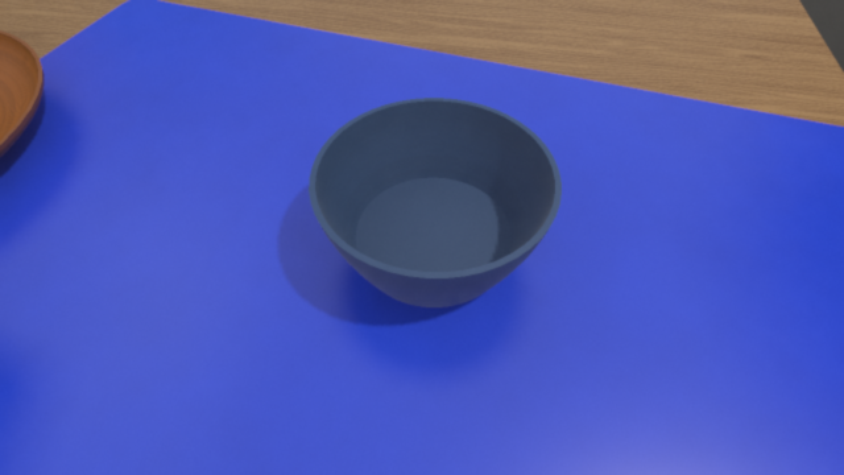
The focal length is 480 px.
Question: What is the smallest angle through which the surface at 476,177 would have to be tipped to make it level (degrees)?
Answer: 68

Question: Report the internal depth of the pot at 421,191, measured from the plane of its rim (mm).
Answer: 45

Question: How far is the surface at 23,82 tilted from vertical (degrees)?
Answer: 63

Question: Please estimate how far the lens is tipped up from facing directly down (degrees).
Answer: 38

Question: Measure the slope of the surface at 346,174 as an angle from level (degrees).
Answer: 73

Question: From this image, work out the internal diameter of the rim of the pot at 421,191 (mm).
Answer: 113

